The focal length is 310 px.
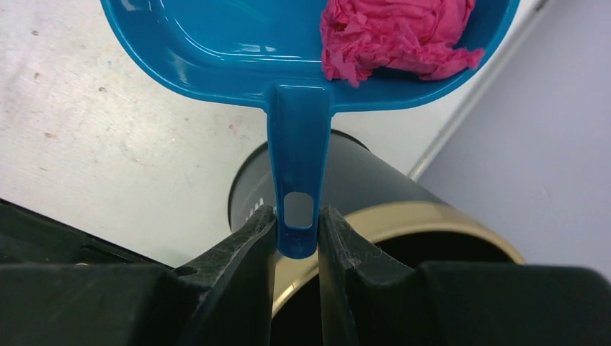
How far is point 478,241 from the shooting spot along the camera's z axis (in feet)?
0.727

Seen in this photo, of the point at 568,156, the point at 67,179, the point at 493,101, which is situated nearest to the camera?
the point at 568,156

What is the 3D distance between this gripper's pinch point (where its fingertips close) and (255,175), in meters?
0.219

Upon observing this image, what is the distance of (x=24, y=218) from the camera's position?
380mm

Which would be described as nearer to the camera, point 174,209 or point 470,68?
point 470,68

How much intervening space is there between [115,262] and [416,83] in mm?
454

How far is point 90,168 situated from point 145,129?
0.083 meters

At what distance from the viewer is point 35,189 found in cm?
37.2

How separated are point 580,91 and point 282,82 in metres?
0.446

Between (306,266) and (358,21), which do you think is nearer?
(358,21)

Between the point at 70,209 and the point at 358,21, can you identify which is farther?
the point at 70,209

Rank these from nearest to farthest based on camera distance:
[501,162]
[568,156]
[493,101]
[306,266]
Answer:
[306,266], [568,156], [501,162], [493,101]

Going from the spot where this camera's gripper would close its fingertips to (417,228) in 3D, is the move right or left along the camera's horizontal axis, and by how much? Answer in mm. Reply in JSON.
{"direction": "right", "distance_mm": 70}

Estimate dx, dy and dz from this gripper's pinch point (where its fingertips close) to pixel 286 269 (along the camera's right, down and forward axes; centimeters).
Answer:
(-0.7, 3.7, 3.1)

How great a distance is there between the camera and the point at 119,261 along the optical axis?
418 mm

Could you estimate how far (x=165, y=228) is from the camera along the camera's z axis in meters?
0.424

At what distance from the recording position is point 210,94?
9.9 centimetres

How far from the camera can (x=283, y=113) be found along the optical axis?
10.6 centimetres

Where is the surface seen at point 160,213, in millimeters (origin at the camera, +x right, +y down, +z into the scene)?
(-190, 54, 415)

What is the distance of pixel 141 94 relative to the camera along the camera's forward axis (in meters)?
0.366

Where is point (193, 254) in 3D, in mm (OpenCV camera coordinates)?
(-157, 116, 445)

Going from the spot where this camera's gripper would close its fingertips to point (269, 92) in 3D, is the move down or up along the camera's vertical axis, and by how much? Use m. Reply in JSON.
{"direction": "up", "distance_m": 0.044}

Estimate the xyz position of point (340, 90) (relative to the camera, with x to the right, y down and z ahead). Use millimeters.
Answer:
(12, -27, 102)

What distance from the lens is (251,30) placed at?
0.108 meters

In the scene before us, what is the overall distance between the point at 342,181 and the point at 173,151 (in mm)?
241

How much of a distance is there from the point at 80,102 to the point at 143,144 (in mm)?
79

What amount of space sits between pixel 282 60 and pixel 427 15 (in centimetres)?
4.9
